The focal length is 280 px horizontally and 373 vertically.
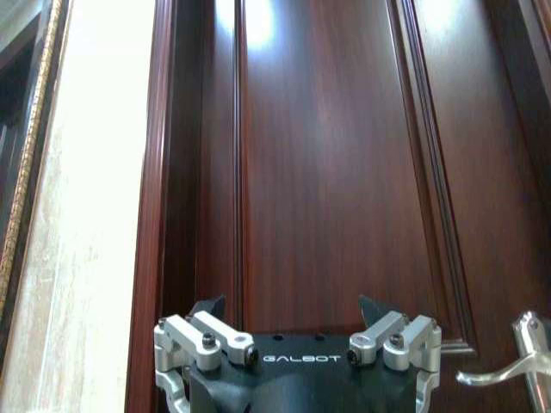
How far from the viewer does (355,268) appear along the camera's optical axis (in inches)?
20.52

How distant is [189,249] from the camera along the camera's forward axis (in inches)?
27.37

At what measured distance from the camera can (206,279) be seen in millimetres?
684

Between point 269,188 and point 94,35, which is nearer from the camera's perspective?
point 269,188

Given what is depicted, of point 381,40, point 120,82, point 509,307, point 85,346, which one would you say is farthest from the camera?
point 120,82

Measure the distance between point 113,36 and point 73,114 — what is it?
24.3 cm

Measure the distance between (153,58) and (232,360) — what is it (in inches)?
31.58

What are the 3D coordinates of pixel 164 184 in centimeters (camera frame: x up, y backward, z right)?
(4.6, -65.9, -27.0)

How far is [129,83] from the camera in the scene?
2.891ft

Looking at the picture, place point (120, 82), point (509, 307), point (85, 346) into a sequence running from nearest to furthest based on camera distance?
1. point (509, 307)
2. point (85, 346)
3. point (120, 82)

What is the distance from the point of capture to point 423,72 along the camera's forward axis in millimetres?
534

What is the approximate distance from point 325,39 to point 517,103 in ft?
1.30

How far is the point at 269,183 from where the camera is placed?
0.65 m

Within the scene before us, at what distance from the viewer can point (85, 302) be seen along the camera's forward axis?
744 mm

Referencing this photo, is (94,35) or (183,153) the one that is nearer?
(183,153)

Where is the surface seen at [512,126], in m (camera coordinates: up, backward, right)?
(0.100, -0.443, 0.373)

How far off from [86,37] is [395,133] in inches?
43.07

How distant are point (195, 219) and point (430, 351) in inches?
25.49

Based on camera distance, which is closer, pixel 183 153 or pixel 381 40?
pixel 381 40

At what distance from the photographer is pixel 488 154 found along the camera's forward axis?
45.2 centimetres

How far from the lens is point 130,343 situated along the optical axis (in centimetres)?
59.0

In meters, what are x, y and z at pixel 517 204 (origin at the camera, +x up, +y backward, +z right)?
(0.007, -0.419, 0.361)

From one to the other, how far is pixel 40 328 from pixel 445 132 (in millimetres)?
1070
